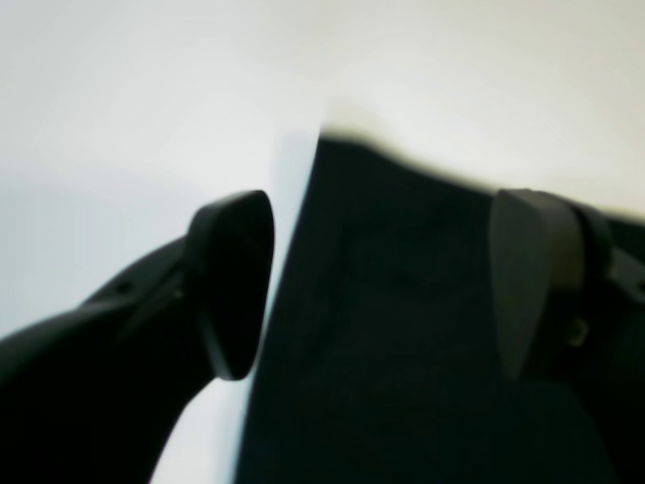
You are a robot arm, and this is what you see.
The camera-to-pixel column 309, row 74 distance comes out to 22.1 centimeters.
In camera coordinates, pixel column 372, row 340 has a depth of 18.6 centimeters.
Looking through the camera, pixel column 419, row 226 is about 20.0 centimeters away.
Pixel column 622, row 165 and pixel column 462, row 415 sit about 15.6 centimeters from each other.
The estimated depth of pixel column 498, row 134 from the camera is 21.5 centimeters.
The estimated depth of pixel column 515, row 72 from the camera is 22.6 centimeters.
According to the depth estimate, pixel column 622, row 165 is 21.3 centimeters from the camera.
